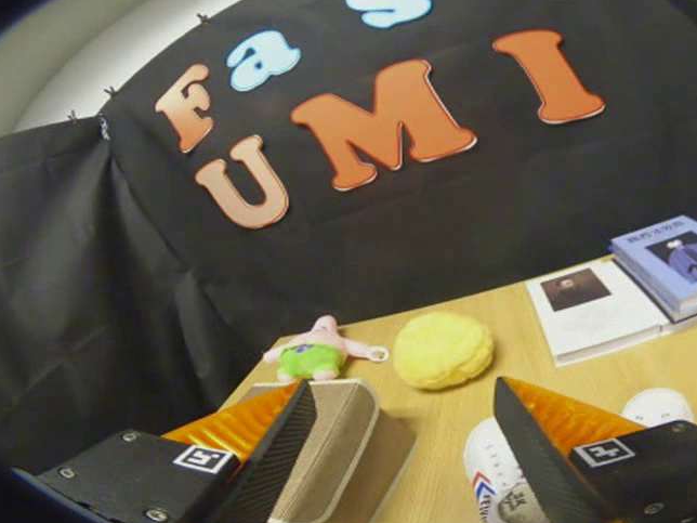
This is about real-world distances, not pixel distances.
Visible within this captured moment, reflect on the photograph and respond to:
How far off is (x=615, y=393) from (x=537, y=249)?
0.479m

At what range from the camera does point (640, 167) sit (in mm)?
541

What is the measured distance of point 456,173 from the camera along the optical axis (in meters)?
0.707

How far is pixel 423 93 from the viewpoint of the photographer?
0.654 m

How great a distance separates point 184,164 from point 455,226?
0.801m

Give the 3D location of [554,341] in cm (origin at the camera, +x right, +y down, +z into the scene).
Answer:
(27.4, 12.6, 40.8)

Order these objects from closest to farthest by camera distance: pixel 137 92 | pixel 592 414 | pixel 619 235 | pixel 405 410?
pixel 592 414 → pixel 405 410 → pixel 619 235 → pixel 137 92

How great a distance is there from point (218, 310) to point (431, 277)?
2.500 ft

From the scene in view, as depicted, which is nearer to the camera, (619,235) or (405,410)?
(405,410)

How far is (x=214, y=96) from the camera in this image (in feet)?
2.704

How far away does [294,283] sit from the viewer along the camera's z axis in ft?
3.287

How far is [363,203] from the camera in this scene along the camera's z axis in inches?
32.16

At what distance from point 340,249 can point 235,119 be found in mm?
486

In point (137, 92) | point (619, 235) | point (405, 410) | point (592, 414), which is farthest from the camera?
point (137, 92)

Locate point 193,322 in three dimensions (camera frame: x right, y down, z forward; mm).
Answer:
(-546, 236, 1138)

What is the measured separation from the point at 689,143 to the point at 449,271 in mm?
695

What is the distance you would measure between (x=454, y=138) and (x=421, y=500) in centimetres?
72.1

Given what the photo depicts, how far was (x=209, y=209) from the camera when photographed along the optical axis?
99.5cm

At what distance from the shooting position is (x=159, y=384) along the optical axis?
0.997 meters

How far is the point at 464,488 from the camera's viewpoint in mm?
286

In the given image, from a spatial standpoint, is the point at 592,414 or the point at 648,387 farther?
the point at 648,387

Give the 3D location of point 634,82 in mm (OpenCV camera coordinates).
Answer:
(579, -445, 467)

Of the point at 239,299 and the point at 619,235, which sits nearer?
the point at 619,235
